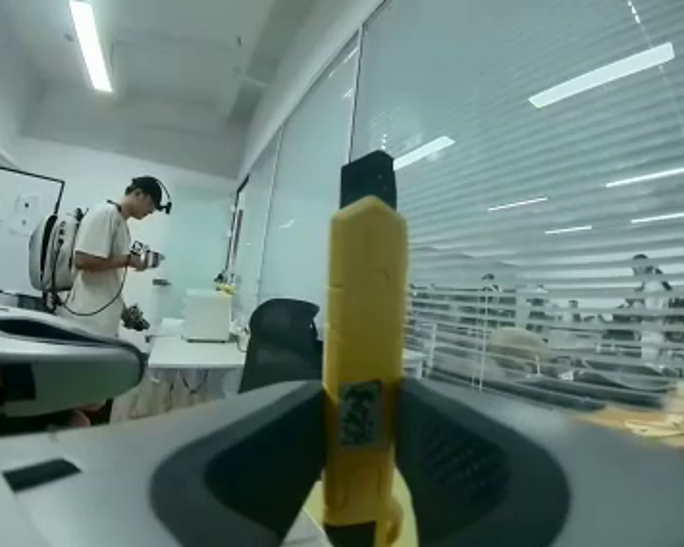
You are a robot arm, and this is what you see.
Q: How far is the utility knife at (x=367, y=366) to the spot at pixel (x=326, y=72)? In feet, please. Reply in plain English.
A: Just about 5.5 ft.
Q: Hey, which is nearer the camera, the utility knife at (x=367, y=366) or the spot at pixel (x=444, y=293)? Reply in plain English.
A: Looks like the utility knife at (x=367, y=366).
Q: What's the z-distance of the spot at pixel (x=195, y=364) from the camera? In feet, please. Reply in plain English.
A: 3.8 ft.
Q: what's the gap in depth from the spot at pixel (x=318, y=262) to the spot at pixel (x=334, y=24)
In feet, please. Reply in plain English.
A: 0.6 ft farther.
